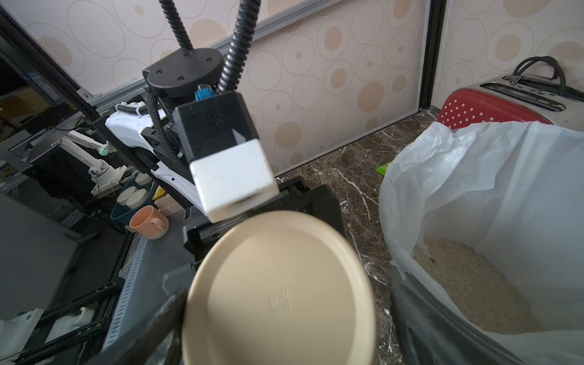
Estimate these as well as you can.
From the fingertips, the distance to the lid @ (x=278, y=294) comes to 14 mm.
